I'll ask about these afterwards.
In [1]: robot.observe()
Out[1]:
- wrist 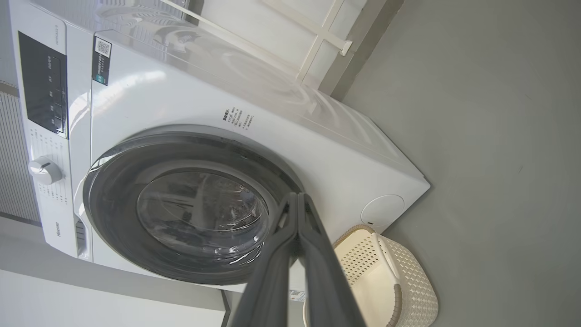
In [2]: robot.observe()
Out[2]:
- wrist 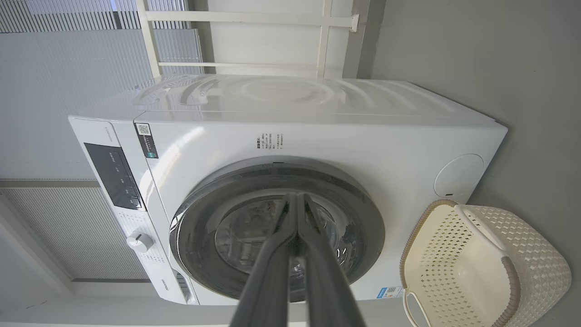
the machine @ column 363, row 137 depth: 38.8 centimetres
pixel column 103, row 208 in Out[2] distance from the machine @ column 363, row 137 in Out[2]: 175.0 centimetres
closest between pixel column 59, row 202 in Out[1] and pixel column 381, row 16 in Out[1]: pixel column 59, row 202 in Out[1]
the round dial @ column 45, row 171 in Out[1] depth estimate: 38.3 centimetres
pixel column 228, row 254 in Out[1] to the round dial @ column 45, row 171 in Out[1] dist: 42.1 centimetres
